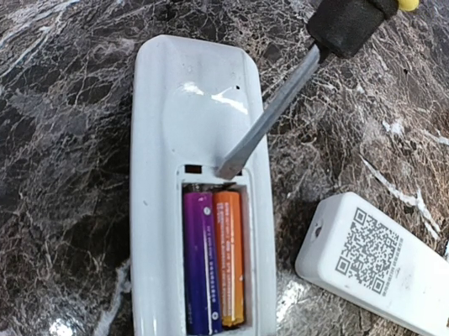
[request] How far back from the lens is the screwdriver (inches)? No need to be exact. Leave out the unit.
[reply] 2
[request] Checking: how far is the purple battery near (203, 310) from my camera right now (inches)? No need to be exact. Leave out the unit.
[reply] 3
